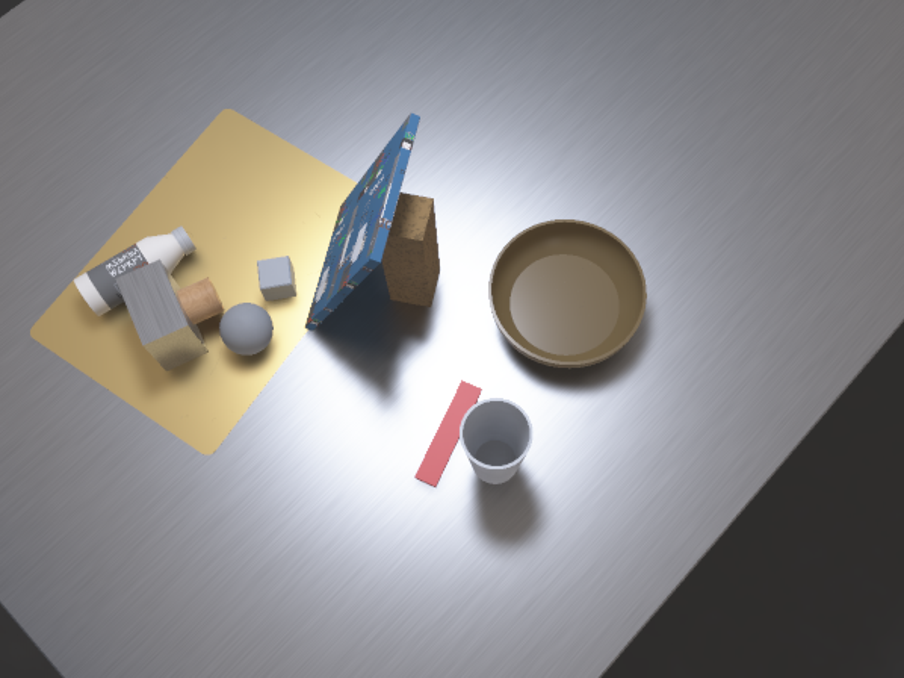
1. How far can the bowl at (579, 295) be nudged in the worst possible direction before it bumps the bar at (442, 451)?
54 mm
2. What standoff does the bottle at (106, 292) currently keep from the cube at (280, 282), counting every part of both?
73 mm
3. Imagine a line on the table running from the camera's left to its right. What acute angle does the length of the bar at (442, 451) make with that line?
65°
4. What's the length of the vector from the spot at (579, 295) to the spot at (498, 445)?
187 mm
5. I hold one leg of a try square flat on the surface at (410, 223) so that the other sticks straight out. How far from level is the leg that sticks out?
90°
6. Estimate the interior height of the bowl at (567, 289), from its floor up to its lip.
38 mm
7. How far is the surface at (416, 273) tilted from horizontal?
90°
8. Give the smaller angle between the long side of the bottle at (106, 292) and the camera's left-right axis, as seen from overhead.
35°
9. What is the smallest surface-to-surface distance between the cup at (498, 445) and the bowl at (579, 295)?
75 mm
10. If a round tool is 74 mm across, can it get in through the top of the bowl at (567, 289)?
yes
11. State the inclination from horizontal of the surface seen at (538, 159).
0°
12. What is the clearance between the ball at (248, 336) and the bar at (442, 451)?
198 mm
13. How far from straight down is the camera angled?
21°
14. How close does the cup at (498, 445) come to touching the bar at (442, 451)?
19 mm
